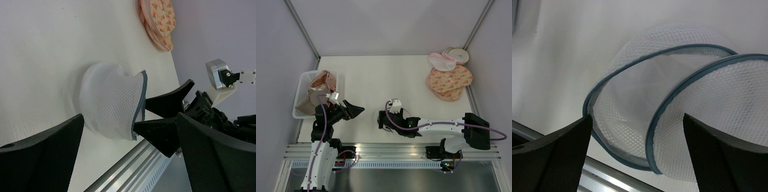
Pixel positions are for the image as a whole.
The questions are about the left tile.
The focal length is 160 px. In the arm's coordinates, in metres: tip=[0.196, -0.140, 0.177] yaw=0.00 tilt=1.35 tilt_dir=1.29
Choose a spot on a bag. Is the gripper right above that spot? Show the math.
Bag: at (107, 104)
Spot straight below the gripper: (46, 130)
Gap right in the picture ≈ 0.064 m
Gap up in the picture ≈ 0.043 m
Picture right, in the arm's axes = (cos(yaw), sin(yaw)) = (cos(0.00), sin(0.00)) = (1.000, 0.000)
Picture up, in the arm's axes = (-sin(yaw), cos(yaw)) = (0.000, 1.000)
Move = gap right × picture right + gap up × picture up = 0.064 × (1.000, 0.000) + 0.043 × (0.000, 1.000) = (0.064, 0.043) m
New position = tip + move = (0.196, -0.140) + (0.064, 0.043) = (0.260, -0.097) m
Length of the move = √(0.064² + 0.043²) = 0.077 m
Lined up (within 0.02 m)? 0.077 ≥ 0.02, so no
